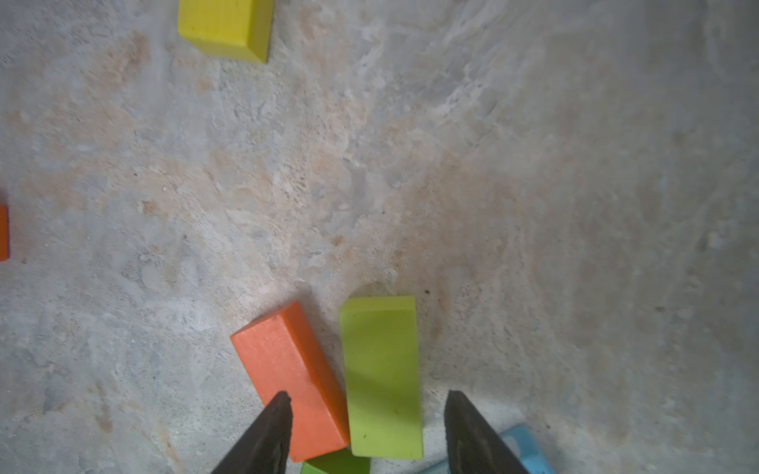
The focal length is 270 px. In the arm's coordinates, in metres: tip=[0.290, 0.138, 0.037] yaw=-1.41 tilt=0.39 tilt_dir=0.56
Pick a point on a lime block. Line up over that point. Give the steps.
Lime block: pixel (380, 378)
Spot straight below the gripper: (374, 381)
Gap right in the picture ≈ 0.002 m
Gap up in the picture ≈ 0.002 m
Picture right, in the arm's axes = (cos(yaw), sin(yaw)) = (cos(-1.41), sin(-1.41)) = (0.160, -0.987)
Picture up, in the arm's axes = (-sin(yaw), cos(yaw)) = (0.987, 0.160)
Move = gap right * picture right + gap up * picture up = 0.002 * (0.160, -0.987) + 0.002 * (0.987, 0.160) = (0.002, -0.002) m
Target = tip + move = (0.290, 0.138) + (0.002, -0.002) = (0.292, 0.136) m
Distance to move = sqrt(0.002^2 + (-0.002)^2) = 0.003 m
Lined up to begin with (within 0.02 m)? 0.003 < 0.02, so yes
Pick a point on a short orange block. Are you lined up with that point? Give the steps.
Short orange block: pixel (291, 382)
Spot straight below the gripper: (374, 381)
Gap right in the picture ≈ -0.035 m
Gap up in the picture ≈ -0.004 m
Picture right, in the arm's axes = (cos(yaw), sin(yaw)) = (cos(-1.41), sin(-1.41)) = (0.160, -0.987)
Picture up, in the arm's axes = (-sin(yaw), cos(yaw)) = (0.987, 0.160)
Move = gap right * picture right + gap up * picture up = -0.035 * (0.160, -0.987) + (-0.004) * (0.987, 0.160) = (-0.010, 0.034) m
Target = tip + move = (0.290, 0.138) + (-0.010, 0.034) = (0.280, 0.172) m
Distance to move = sqrt((-0.010)^2 + 0.034^2) = 0.035 m
Lined up (within 0.02 m)? 0.035 >= 0.02, so no
